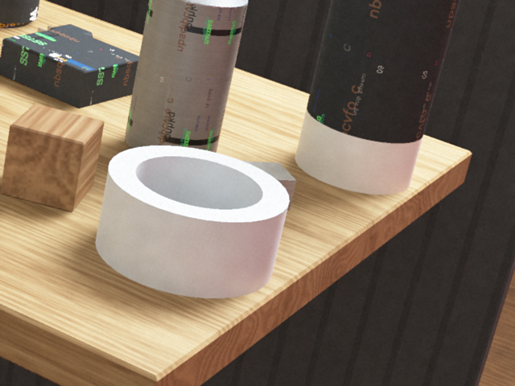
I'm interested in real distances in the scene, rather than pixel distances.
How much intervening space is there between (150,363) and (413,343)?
0.829 m

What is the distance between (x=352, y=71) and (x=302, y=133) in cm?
7.2

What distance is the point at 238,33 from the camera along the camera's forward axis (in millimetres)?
900

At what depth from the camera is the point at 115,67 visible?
39.62 inches

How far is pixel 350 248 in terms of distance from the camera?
0.872 m

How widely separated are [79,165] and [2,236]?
0.226 feet

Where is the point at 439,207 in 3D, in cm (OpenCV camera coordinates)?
(19.3, 1.5, 140.5)

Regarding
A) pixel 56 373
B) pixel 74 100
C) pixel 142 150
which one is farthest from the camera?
pixel 74 100

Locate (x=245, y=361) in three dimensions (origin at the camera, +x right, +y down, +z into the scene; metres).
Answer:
(-0.015, 0.199, 1.566)

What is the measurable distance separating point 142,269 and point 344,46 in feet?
0.858

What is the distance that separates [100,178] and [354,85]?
0.621 feet

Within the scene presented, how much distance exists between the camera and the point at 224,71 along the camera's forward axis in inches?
35.53

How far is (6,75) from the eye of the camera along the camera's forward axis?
1.015 m

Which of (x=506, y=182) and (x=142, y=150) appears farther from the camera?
(x=506, y=182)

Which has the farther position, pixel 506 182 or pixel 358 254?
pixel 506 182

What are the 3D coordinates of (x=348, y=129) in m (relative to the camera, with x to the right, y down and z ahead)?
(0.064, -0.044, 0.933)

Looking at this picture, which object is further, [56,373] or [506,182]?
[506,182]

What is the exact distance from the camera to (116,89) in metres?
1.018

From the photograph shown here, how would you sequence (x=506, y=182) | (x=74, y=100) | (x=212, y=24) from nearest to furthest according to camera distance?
(x=212, y=24), (x=74, y=100), (x=506, y=182)

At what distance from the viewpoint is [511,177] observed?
136.1 centimetres

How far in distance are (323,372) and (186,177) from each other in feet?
2.462

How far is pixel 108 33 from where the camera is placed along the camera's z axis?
3.880ft

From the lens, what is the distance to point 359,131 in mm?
931
